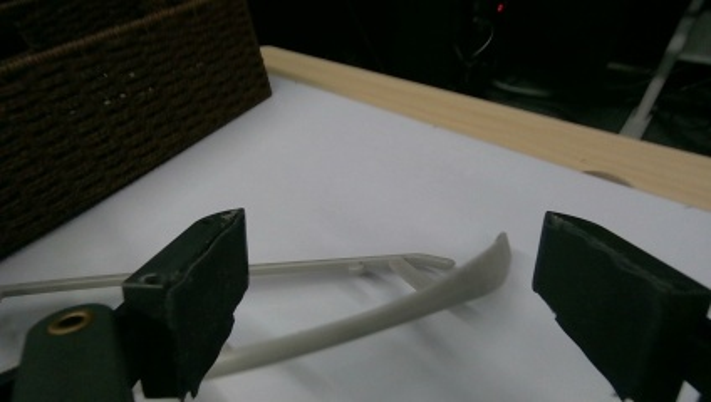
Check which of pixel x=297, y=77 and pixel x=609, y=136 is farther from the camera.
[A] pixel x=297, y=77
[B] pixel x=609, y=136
A
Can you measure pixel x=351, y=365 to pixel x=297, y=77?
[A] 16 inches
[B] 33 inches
A
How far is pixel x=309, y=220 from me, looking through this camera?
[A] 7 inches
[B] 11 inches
B
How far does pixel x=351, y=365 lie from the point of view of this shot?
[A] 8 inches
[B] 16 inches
A
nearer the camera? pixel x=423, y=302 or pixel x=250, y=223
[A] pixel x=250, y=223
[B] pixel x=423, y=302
B
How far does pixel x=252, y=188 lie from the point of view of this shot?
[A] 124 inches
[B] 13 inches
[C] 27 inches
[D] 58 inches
B
